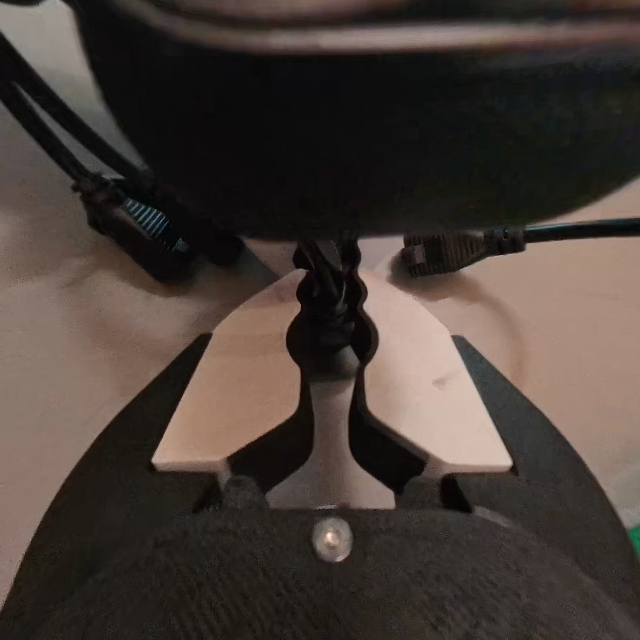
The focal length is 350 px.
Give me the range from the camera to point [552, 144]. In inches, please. Approx. 0.9 in.
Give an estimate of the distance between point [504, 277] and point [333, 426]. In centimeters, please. Approx. 14.4 cm.
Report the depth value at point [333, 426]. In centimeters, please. Approx. 19.4 cm.
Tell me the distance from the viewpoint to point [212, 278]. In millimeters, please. Approx. 218 mm.
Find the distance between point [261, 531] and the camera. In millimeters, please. Approx. 53 mm.
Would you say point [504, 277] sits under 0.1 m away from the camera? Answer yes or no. No.
